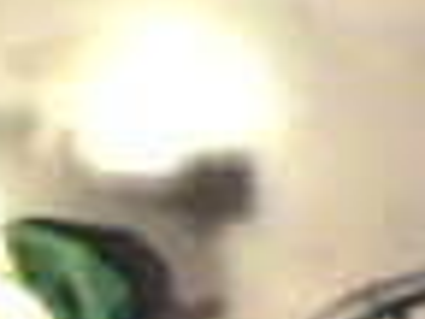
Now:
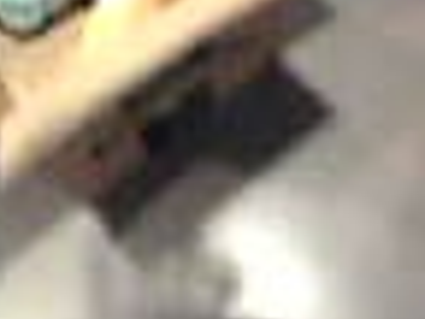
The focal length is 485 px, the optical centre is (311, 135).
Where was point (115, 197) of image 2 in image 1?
out of view
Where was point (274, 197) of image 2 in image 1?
out of view
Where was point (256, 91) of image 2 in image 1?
out of view
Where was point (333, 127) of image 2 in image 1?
out of view
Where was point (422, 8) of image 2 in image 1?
out of view
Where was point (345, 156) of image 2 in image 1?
out of view
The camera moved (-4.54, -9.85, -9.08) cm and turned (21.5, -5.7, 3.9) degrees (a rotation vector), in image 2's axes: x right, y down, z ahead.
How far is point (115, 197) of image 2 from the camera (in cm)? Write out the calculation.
In image 1: out of view, so can't triangulate
Depth ≈ 36.1 cm
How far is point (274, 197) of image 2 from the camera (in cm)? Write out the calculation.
In image 1: out of view, so can't triangulate
Depth ≈ 38.7 cm
